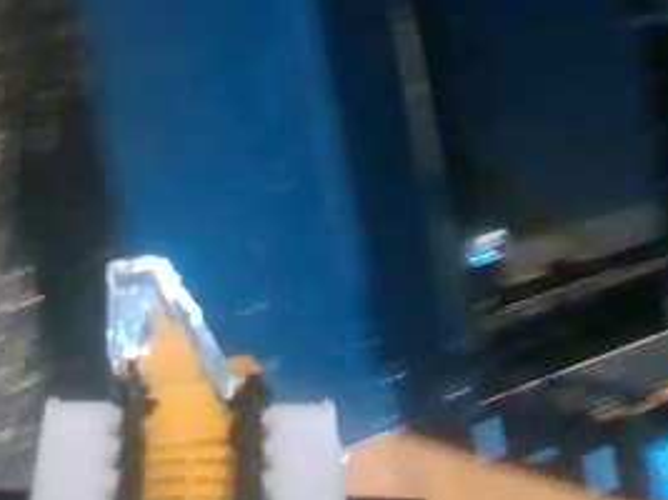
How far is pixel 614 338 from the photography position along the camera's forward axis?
0.450 m

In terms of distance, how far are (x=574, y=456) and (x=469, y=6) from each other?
0.136 metres

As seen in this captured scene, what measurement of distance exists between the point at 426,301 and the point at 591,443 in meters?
0.071

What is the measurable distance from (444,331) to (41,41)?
140mm

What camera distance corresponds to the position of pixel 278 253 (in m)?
0.439

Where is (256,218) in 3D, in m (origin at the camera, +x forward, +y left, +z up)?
(0.435, 0.022, 0.009)

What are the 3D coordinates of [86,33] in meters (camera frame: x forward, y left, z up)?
(0.378, 0.062, 0.054)

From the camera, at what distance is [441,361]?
1.412 feet

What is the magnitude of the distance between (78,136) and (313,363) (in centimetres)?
11.4

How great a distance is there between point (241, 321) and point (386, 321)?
4.3 centimetres

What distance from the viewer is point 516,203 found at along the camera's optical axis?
0.461 meters

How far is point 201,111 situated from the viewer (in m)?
0.424

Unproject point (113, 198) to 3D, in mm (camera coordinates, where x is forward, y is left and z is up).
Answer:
(377, 55, 12)

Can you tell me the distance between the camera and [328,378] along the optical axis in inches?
17.72

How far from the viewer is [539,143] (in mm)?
464

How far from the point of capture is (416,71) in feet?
1.389

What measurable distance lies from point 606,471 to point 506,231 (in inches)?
4.10

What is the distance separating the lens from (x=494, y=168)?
455 mm
